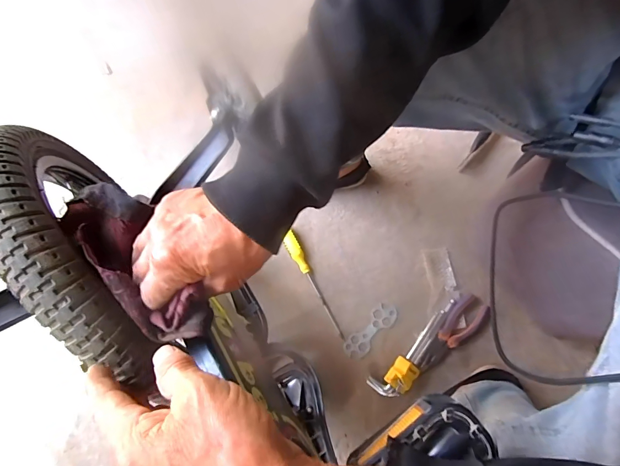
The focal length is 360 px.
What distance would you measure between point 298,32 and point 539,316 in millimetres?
918

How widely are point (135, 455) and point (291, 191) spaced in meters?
0.163

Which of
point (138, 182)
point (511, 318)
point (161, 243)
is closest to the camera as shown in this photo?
point (161, 243)

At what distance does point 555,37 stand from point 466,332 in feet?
1.683

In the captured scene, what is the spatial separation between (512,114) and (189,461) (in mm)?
384

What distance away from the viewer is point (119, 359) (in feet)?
0.820

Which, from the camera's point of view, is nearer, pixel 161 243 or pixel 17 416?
pixel 161 243

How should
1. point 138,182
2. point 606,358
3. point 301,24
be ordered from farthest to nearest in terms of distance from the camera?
1. point 301,24
2. point 138,182
3. point 606,358

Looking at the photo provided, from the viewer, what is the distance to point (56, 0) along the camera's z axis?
0.947 metres

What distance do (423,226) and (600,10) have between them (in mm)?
487

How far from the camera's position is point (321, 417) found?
582mm

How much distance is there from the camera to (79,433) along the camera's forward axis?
0.655 metres

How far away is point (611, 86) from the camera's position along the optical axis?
31.9 cm

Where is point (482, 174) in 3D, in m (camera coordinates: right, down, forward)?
(0.373, -0.127, 0.779)

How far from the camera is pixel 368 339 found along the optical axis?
68.6cm

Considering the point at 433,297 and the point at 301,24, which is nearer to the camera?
the point at 433,297

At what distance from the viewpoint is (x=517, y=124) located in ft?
1.176

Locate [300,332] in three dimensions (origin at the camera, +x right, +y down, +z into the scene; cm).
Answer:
(-1.8, 19.1, 69.1)

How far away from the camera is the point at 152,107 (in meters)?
0.901

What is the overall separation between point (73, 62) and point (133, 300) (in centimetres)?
88.9

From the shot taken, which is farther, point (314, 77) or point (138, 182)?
point (138, 182)

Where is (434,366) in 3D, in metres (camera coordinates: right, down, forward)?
(0.231, 0.247, 0.667)

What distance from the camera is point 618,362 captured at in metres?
0.287
